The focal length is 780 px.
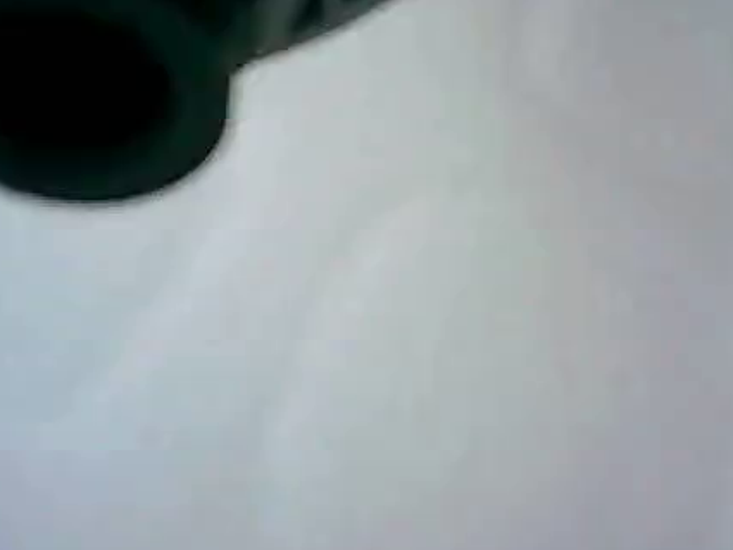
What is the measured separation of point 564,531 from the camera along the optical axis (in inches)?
9.40

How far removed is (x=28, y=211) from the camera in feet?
0.715

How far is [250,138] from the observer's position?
0.203 metres

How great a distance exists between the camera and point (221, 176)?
8.21 inches

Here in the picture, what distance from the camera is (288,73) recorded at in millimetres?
195

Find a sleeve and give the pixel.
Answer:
(61, 156)

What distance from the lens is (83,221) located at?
218mm

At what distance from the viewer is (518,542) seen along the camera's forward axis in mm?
242
